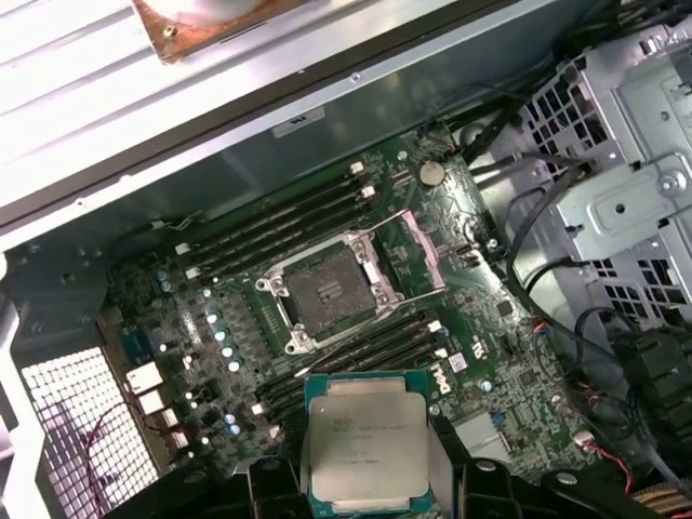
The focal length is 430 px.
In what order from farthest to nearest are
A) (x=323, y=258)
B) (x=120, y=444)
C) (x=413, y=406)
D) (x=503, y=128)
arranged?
(x=503, y=128) → (x=323, y=258) → (x=120, y=444) → (x=413, y=406)

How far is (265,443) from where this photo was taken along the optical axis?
1.101 ft

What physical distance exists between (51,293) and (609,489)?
26.6 centimetres

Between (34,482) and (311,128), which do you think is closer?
(34,482)

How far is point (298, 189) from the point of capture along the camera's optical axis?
344 millimetres

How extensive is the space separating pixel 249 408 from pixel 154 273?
13.1cm

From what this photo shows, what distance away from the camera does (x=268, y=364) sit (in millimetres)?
339

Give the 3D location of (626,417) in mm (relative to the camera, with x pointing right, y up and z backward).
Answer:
(217, -118, -326)

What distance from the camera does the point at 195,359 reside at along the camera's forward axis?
0.34 meters

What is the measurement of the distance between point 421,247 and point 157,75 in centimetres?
26.7

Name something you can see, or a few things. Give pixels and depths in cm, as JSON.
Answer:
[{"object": "motherboard socket", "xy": [325, 285], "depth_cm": 33.9}]

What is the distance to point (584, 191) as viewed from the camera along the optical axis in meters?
0.26

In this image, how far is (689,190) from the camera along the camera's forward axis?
26.5cm

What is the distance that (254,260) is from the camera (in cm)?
34.0

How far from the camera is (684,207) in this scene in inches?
10.46

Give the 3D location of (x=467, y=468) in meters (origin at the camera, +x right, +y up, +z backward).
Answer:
(0.032, -0.053, -0.109)

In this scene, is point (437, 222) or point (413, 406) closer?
point (413, 406)

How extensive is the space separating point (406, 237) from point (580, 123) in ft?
0.48
